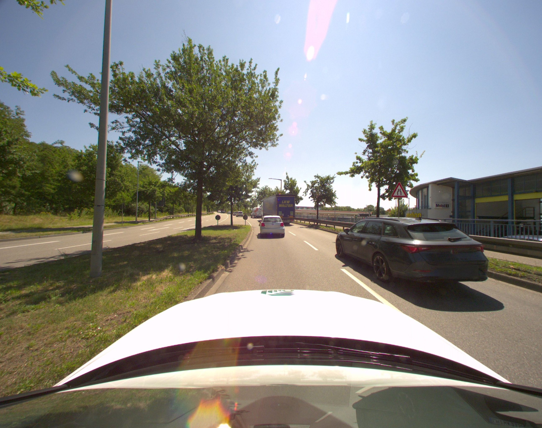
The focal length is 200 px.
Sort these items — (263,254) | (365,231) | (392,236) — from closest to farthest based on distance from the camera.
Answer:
1. (392,236)
2. (365,231)
3. (263,254)

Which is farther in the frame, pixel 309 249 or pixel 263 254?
pixel 309 249

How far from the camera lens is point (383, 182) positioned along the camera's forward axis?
463 inches

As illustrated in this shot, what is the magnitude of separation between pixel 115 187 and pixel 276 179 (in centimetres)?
2787

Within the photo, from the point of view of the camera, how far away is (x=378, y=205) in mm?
12087

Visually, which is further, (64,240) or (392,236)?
(64,240)

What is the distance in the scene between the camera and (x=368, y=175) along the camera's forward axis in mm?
10989

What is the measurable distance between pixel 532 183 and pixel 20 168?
1437 inches

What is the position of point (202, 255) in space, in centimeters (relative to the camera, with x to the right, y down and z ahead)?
(-242, 141, 679)

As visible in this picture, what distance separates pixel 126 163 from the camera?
294 inches

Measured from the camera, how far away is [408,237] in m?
4.03

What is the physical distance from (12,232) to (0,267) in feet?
54.6

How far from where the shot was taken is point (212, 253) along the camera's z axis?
7.01 metres

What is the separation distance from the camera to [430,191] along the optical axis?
22844 millimetres

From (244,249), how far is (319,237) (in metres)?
5.95

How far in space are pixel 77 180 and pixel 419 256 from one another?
27891 millimetres

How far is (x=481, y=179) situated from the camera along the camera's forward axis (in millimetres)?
19245

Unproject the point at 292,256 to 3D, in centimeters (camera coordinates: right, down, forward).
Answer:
(64, 156, 726)

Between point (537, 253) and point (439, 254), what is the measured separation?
293cm

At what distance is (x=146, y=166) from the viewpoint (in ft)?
36.1

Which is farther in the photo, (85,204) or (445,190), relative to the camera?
(85,204)

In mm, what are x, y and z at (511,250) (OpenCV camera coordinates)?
(5751, 904, 4930)

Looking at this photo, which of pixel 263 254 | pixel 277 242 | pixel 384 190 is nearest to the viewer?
pixel 263 254
